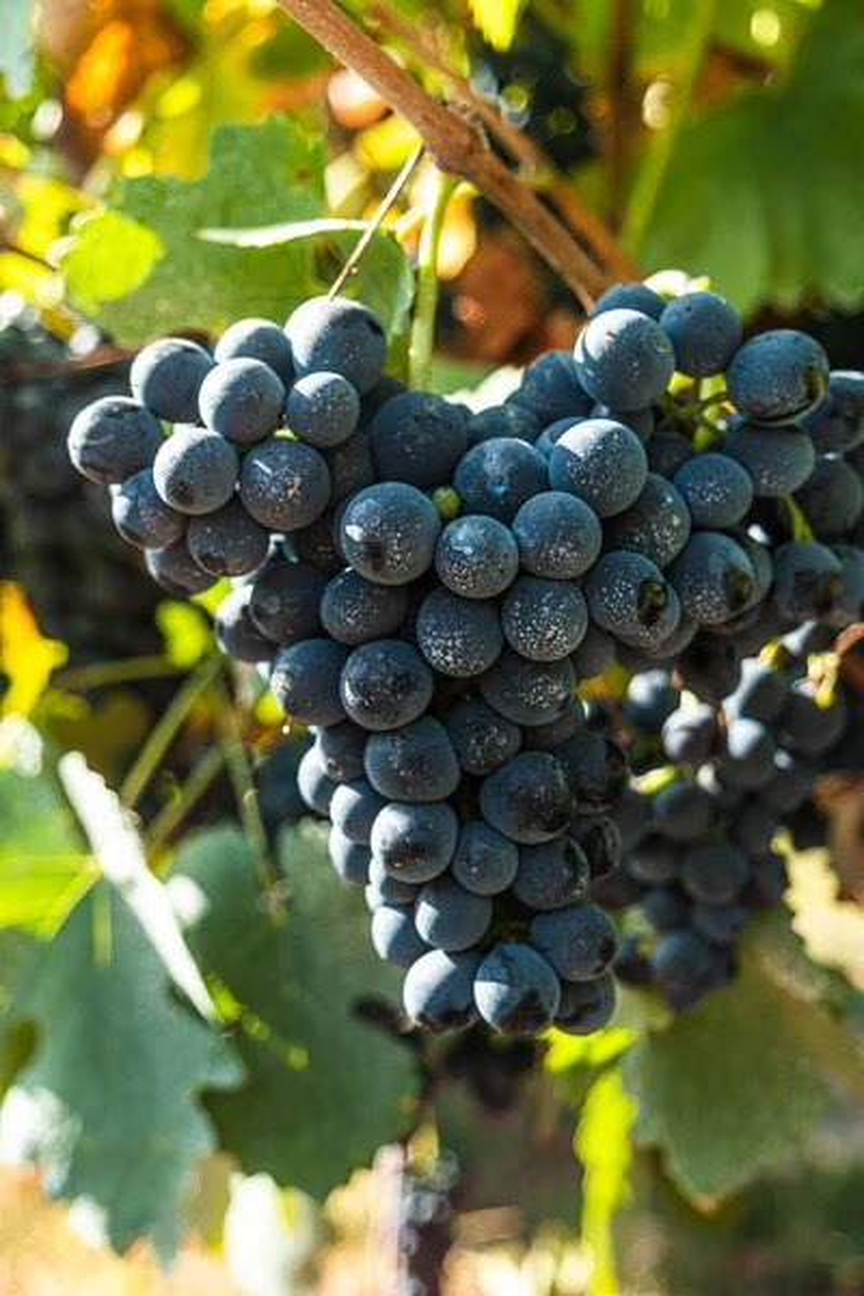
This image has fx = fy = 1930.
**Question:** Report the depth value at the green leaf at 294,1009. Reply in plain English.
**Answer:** The depth of the green leaf at 294,1009 is 411 mm.

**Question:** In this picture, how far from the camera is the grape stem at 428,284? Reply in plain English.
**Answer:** Measured from the camera, the grape stem at 428,284 is 303 mm away.

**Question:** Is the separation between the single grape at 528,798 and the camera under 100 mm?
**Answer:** No

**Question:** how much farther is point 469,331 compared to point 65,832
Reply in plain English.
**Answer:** The depth gap between point 65,832 and the farther point 469,331 is 102 mm.

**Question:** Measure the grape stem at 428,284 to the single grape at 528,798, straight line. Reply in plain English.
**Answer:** The vector from the grape stem at 428,284 to the single grape at 528,798 has a length of 87 mm.

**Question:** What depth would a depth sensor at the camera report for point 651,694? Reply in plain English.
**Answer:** Point 651,694 appears at a camera distance of 333 mm.

